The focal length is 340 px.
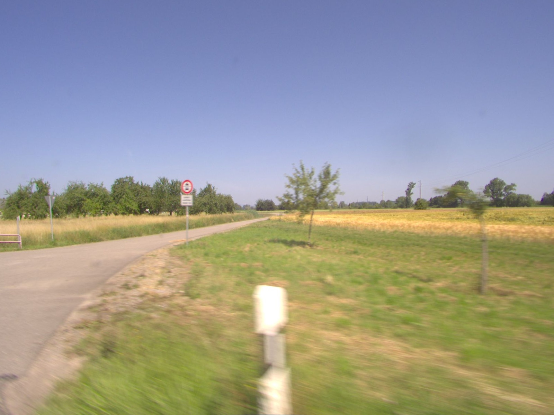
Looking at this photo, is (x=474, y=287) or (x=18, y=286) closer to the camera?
(x=18, y=286)

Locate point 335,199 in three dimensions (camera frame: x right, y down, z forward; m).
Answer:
(2.82, -0.39, 16.51)

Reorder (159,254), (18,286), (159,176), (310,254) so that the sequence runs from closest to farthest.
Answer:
(18,286)
(159,254)
(310,254)
(159,176)

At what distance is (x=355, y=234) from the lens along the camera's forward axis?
85.8 ft

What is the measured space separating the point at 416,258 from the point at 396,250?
2194 millimetres

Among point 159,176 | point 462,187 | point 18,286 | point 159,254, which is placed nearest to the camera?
point 18,286

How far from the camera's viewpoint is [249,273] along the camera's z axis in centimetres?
920

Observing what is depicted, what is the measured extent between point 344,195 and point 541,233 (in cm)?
1131

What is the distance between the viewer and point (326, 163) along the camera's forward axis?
17.8 m

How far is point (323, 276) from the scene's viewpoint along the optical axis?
9.50 m

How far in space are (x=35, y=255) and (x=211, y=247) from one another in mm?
6997

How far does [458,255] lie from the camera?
16.1m

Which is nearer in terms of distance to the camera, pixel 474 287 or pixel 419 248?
pixel 474 287

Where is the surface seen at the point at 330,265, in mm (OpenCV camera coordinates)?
(1799, 1887, 11608)

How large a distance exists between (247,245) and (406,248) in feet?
29.1

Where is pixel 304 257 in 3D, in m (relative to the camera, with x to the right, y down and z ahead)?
(1.10, 1.97, 13.85)

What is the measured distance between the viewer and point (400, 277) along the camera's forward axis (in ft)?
35.2

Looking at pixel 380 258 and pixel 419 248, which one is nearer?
pixel 380 258

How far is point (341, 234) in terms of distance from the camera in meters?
27.0

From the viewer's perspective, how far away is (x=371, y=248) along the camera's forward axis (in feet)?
65.1

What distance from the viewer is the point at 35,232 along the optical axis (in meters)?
26.0

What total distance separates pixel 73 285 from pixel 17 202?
63609 millimetres

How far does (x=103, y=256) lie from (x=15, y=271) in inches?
128
